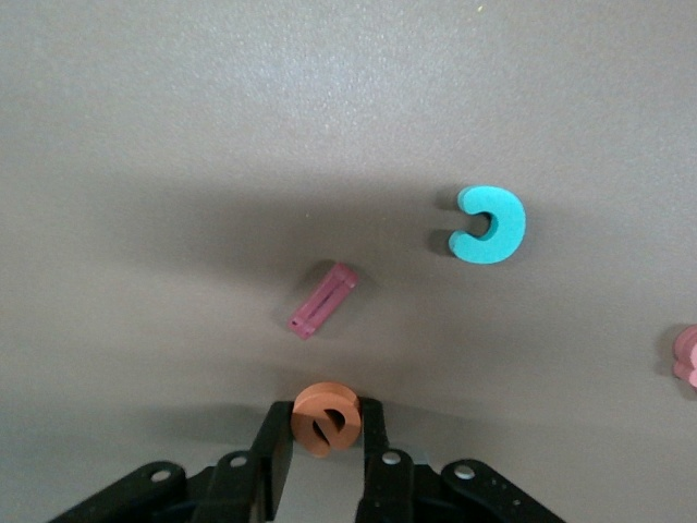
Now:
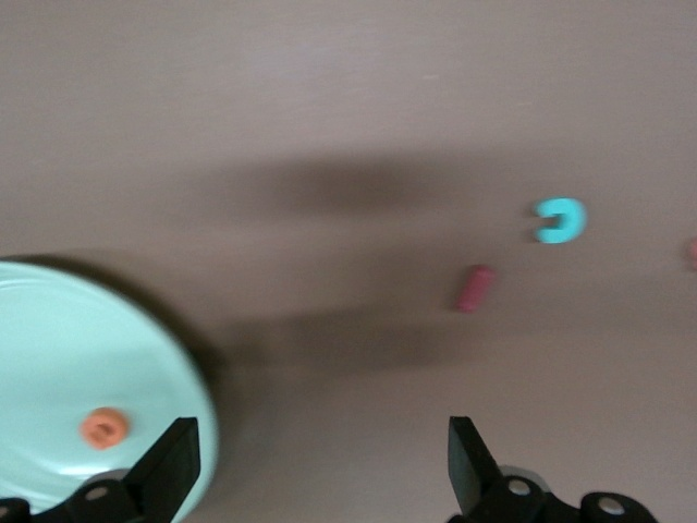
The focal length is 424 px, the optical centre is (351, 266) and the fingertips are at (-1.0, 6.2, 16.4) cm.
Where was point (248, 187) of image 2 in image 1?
out of view
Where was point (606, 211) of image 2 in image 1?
[558, 227]
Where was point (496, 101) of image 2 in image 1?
out of view
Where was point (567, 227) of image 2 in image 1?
[492, 238]
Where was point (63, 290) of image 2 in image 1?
out of view
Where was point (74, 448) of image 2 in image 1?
out of view
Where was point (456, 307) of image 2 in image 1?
[287, 321]
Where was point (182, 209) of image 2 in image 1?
out of view
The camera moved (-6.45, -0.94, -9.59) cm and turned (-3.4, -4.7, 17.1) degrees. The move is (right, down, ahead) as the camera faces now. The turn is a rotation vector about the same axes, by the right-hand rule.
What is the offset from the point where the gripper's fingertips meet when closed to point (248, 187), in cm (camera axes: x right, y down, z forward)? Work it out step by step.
In image 1: out of view, so can't triangulate
Estimated depth ≈ 21.8 cm
Right of the camera = (x − centre x) × depth ÷ focal length = (248 − 351) × 21.8 ÷ 424 = -5.3 cm
Down from the camera = (y − centre y) × depth ÷ focal length = (187 − 266) × 21.8 ÷ 424 = -4.1 cm
Offset = (right, down, depth) − fingertips = (-5.3, -4.1, 21.8) − (-1.0, 6.2, 16.4) = (-4.3, -10.3, 5.4) cm
Between the fingers? no
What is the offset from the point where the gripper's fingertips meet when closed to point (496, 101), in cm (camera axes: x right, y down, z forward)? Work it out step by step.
In image 1: out of view, so can't triangulate
Estimated depth ≈ 20.7 cm
Right of the camera = (x − centre x) × depth ÷ focal length = (496 − 351) × 20.7 ÷ 424 = 7.1 cm
Down from the camera = (y − centre y) × depth ÷ focal length = (101 − 266) × 20.7 ÷ 424 = -8.1 cm
Offset = (right, down, depth) − fingertips = (7.1, -8.1, 20.7) − (-1.0, 6.2, 16.4) = (8.1, -14.3, 4.3) cm
Between the fingers? no
